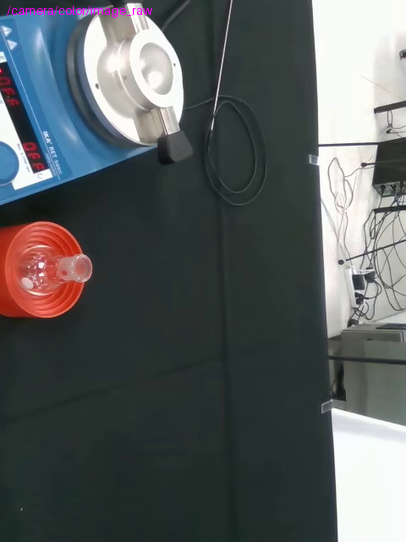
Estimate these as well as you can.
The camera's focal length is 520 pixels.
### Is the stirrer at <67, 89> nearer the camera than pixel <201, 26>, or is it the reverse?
The stirrer at <67, 89>.

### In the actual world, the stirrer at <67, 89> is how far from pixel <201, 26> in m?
0.341 m.

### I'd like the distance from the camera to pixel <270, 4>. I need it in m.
0.907 m.

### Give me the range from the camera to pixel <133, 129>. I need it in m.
0.542 m.

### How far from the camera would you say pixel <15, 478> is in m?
0.532 m.

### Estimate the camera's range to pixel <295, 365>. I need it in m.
0.956 m.

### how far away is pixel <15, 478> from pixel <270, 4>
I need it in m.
0.832 m.

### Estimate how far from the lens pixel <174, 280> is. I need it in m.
0.714 m.

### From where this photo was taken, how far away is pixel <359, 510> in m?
1.466 m.

